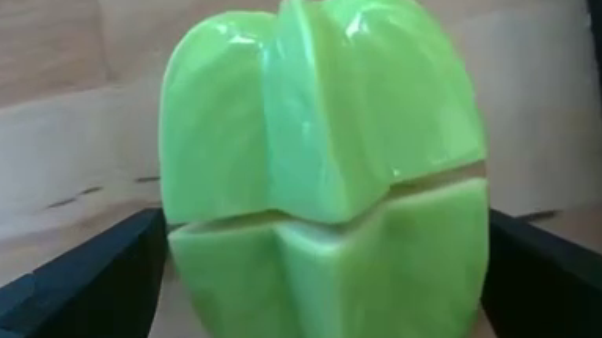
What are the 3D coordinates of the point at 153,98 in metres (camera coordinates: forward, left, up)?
(0.108, 0.032, 0.015)

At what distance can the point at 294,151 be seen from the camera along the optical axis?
0.08 metres

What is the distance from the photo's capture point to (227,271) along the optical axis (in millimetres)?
84

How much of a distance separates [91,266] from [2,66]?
0.190ft

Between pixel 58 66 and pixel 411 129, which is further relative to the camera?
pixel 58 66

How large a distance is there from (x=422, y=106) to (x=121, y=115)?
64mm

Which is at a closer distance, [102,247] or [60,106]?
[102,247]

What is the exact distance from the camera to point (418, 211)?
8.1 cm

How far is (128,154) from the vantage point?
0.11 meters

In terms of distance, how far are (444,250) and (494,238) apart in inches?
0.70

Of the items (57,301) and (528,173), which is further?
(528,173)

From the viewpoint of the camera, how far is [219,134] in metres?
0.08

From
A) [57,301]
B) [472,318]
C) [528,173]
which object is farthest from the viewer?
[528,173]

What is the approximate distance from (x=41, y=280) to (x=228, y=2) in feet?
0.22

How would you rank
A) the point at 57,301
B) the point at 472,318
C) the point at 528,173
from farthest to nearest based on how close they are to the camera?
the point at 528,173
the point at 472,318
the point at 57,301

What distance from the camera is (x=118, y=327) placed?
3.23 inches

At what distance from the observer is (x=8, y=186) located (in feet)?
0.36

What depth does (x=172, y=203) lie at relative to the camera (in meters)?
0.09

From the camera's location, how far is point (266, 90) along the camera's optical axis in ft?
0.26

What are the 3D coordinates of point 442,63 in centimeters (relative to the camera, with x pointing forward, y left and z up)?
(8.2, -2.2, 1.7)

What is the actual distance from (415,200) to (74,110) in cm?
7.4

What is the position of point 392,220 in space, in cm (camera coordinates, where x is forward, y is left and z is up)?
(8.1, -1.4, -0.8)
